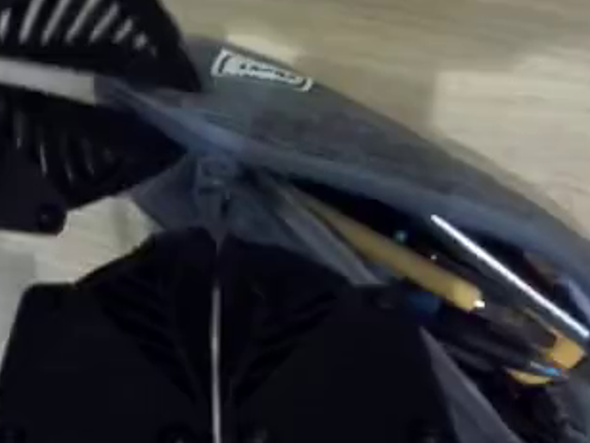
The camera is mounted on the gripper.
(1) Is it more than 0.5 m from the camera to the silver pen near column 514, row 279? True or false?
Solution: False
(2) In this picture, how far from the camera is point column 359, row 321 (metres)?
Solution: ~0.138 m
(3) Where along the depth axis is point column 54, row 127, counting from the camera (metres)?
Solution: ~0.198 m
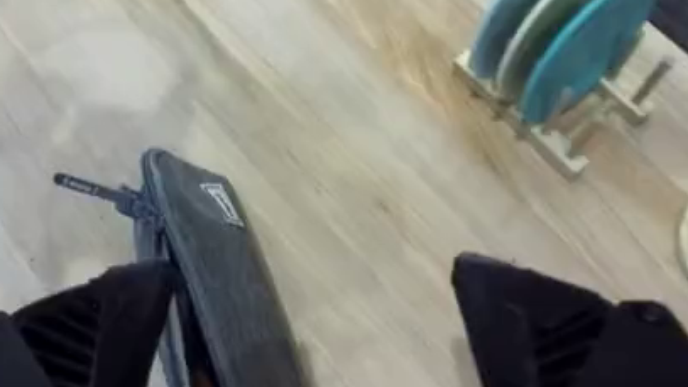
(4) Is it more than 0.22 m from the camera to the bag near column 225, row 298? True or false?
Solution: True
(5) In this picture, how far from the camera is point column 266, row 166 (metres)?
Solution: ~0.479 m
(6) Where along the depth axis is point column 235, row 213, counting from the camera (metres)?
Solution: ~0.429 m
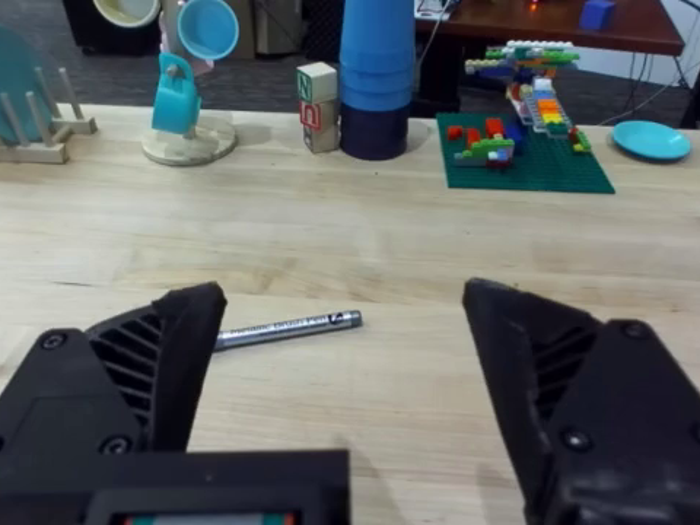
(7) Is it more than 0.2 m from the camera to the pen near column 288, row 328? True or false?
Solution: True
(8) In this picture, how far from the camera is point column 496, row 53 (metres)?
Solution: ~0.539 m
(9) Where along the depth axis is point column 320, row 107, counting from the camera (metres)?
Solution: ~0.531 m
